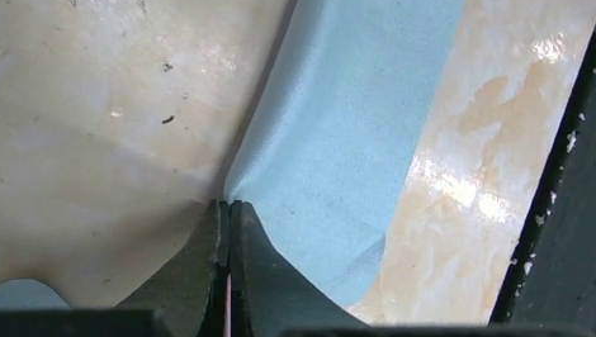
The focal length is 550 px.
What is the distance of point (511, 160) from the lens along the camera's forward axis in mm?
220

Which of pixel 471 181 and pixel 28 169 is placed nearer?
pixel 28 169

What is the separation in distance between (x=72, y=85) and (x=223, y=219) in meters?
0.050

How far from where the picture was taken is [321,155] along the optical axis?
0.169 metres

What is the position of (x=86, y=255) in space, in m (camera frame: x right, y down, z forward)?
(-0.054, 0.022, 0.135)

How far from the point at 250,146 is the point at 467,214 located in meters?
0.095

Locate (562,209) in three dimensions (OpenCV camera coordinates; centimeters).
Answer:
(10.6, 1.6, 23.6)

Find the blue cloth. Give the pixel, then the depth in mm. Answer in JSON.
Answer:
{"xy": [356, 70], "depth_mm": 173}

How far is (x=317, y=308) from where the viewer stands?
0.081 metres

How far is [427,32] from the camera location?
189 millimetres

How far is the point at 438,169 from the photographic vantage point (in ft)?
0.653

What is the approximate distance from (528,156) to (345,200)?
0.089 m

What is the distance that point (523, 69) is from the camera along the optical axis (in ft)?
0.714

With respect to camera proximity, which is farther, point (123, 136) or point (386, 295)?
point (386, 295)

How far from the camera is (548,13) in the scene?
0.729 ft

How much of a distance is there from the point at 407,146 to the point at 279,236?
0.183ft

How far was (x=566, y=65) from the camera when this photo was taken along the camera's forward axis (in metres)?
0.231

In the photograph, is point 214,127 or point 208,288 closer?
point 208,288
